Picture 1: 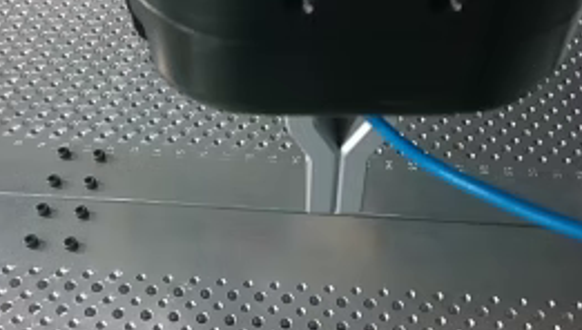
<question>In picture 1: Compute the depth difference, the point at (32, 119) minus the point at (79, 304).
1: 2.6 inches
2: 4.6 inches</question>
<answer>2</answer>
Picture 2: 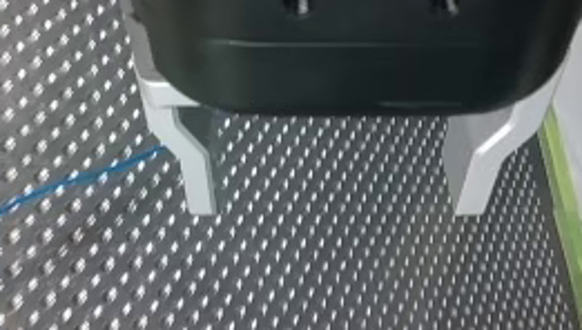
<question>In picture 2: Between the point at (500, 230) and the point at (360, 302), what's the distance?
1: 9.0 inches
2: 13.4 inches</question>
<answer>1</answer>
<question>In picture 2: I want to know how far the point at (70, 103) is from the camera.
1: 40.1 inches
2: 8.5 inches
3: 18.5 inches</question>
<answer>3</answer>
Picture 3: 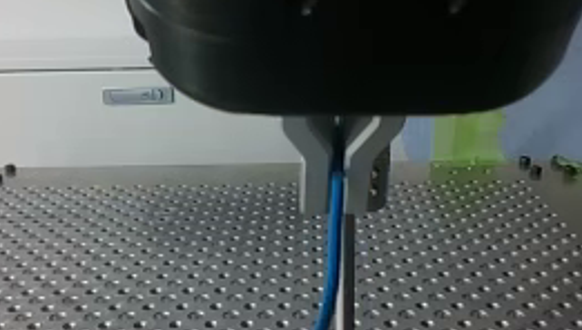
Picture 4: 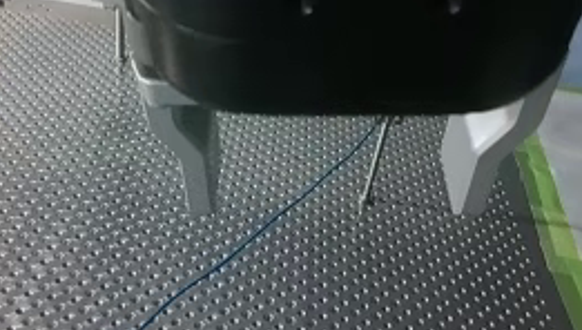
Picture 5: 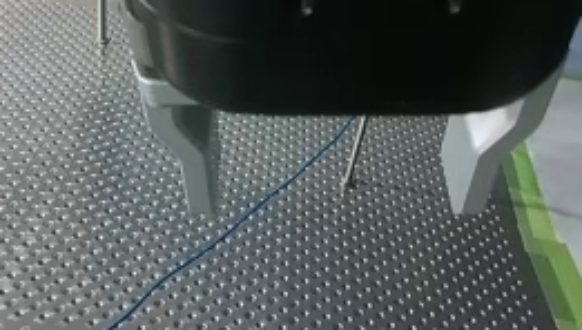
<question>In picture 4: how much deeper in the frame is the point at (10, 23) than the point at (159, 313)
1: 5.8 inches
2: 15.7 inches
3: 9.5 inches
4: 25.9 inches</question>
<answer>2</answer>
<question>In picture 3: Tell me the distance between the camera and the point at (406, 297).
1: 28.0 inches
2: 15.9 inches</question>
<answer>2</answer>
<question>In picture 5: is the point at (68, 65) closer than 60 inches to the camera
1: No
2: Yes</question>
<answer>2</answer>
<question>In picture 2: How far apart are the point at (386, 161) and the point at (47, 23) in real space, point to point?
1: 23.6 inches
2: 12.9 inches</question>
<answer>2</answer>
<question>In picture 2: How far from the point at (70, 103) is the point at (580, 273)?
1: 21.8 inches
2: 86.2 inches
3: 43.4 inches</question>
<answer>1</answer>
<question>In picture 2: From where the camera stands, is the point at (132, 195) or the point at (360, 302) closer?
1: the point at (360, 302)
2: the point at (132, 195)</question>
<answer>2</answer>
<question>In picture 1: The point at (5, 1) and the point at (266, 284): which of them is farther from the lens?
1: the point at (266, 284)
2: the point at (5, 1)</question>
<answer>2</answer>
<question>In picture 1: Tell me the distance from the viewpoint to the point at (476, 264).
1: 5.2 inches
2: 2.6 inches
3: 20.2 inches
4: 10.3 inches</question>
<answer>3</answer>
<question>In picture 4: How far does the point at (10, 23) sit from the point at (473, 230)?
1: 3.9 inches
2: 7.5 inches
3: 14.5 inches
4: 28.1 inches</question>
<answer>4</answer>
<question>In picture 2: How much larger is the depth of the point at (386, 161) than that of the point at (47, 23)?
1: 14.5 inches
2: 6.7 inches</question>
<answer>2</answer>
